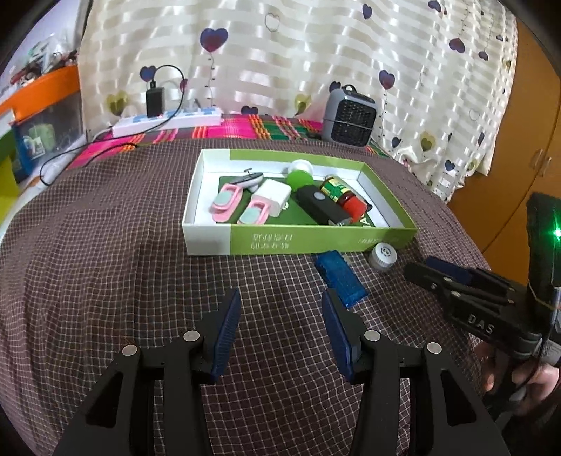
From the camera, how far is the surface at (380, 80)?
Options: 10.7 inches | 18.1 inches
Answer: 18.1 inches
Which is nearer to the camera, would you say: the surface at (279, 393) or the checked cloth @ (105, 263)?
Options: the surface at (279, 393) | the checked cloth @ (105, 263)
Answer: the surface at (279, 393)
Which of the two, the surface at (420, 313) or the surface at (103, 305), is further from the camera?
Options: the surface at (103, 305) | the surface at (420, 313)
Answer: the surface at (420, 313)
What's the straight distance from the green-and-white box @ (245, 242) over to the checked cloth @ (105, 263)?
Options: 2.8 inches | 10.1 inches | 19.1 inches | 5.3 inches
Answer: 5.3 inches
Which of the two, the surface at (373, 116) or the green-and-white box @ (245, 242), is further from the camera?
Options: the surface at (373, 116) | the green-and-white box @ (245, 242)
Answer: the surface at (373, 116)
depth of the surface at (250, 62)
Options: 14.9 inches | 8.0 inches | 4.3 inches
Answer: 14.9 inches
I need to know if the surface at (143, 329) is closer than 8 inches to the camera.
Options: No | Yes
Answer: Yes
